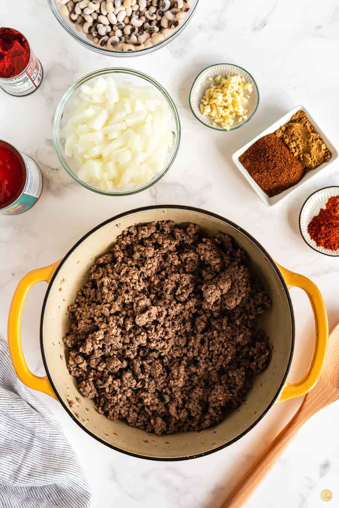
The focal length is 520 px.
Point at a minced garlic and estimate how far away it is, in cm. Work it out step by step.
Position in the image: (226, 100)
Opposite edges: (213, 125), (240, 76)
Apparent size = √((240 - 213)² + (125 - 76)²) = 56 px
True size ≈ 6.3 cm
Depth = focal length × true size / apparent size = 520 × 6.3 / 56 = 58.5 cm
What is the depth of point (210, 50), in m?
0.60
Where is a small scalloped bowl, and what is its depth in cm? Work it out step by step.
Position in the image: (202, 90)
Opposite edges: (189, 95), (258, 92)
Apparent size = √((258 - 189)² + (95 - 92)²) = 69 px
True size ≈ 7.9 cm
Depth = focal length × true size / apparent size = 520 × 7.9 / 69 = 59.5 cm
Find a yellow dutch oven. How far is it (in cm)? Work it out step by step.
Position in the image: (117, 429)
Opposite edges: (8, 327), (326, 350)
Apparent size = √((326 - 8)² + (350 - 327)²) = 319 px
True size ≈ 33.0 cm
Depth = focal length × true size / apparent size = 520 × 33.0 / 319 = 53.8 cm
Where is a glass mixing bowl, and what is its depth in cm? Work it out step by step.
Position in the image: (69, 109)
Opposite edges: (53, 131), (179, 120)
Apparent size = √((179 - 53)² + (131 - 120)²) = 126 px
True size ≈ 14.1 cm
Depth = focal length × true size / apparent size = 520 × 14.1 / 126 = 58.2 cm
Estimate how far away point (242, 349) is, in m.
0.57
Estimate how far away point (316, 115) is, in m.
0.62
